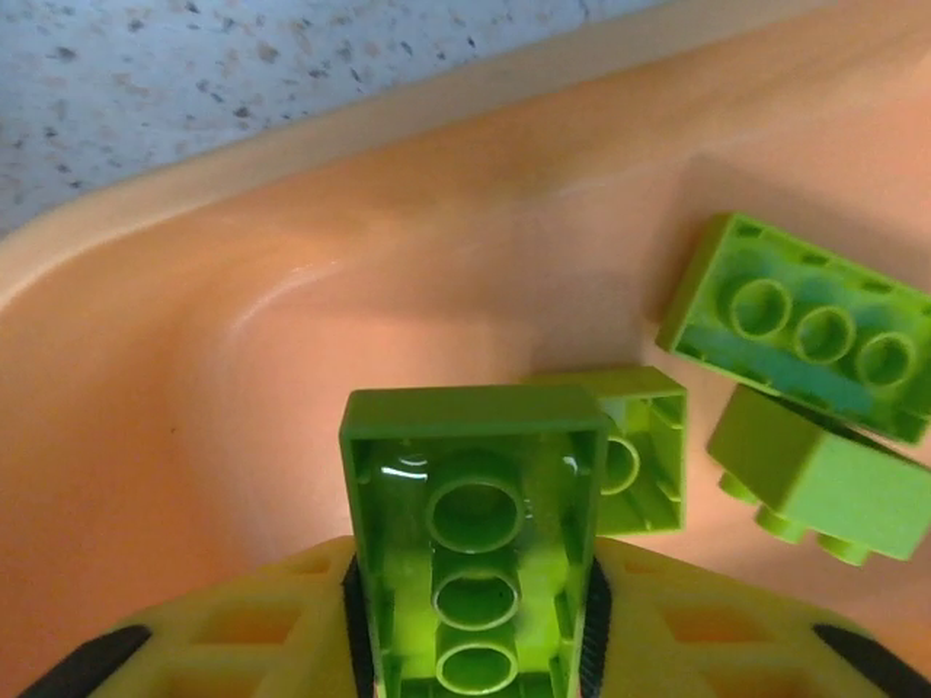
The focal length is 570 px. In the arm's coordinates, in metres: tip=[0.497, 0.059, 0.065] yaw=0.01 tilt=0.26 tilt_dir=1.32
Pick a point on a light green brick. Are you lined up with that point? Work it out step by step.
Light green brick: pixel (474, 541)
Where the gripper would land: (476, 566)
Offset right in the image ≈ -0.001 m
Offset up in the image ≈ 0.011 m
Image right, in the arm's axes = (cos(yaw), sin(yaw)) = (cos(0.01), sin(0.01)) = (1.000, 0.010)
Image up, in the arm's axes = (-sin(yaw), cos(yaw)) = (-0.010, 1.000)
Move = offset right * image right + offset up * image up = -0.001 * (1.000, 0.010) + 0.011 * (-0.010, 1.000) = (-0.001, 0.011) m
Goal = tip + move = (0.497, 0.059) + (-0.001, 0.011) = (0.496, 0.070) m
Distance to move = sqrt((-0.001)^2 + 0.011^2) = 0.011 m
Lined up (within 0.02 m)? 0.011 < 0.02, so yes
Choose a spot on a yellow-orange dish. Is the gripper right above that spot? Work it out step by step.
Yellow-orange dish: pixel (218, 436)
Where the gripper would land: (476, 566)
Offset right in the image ≈ -0.056 m
Offset up in the image ≈ 0.008 m
Image right, in the arm's axes = (cos(yaw), sin(yaw)) = (cos(0.01), sin(0.01)) = (1.000, 0.010)
Image up, in the arm's axes = (-sin(yaw), cos(yaw)) = (-0.010, 1.000)
Move = offset right * image right + offset up * image up = -0.056 * (1.000, 0.010) + 0.008 * (-0.010, 1.000) = (-0.056, 0.007) m
Goal = tip + move = (0.497, 0.059) + (-0.056, 0.007) = (0.441, 0.066) m
Distance to move = sqrt((-0.056)^2 + 0.007^2) = 0.056 m
Lined up (within 0.02 m)? 0.056 >= 0.02, so no
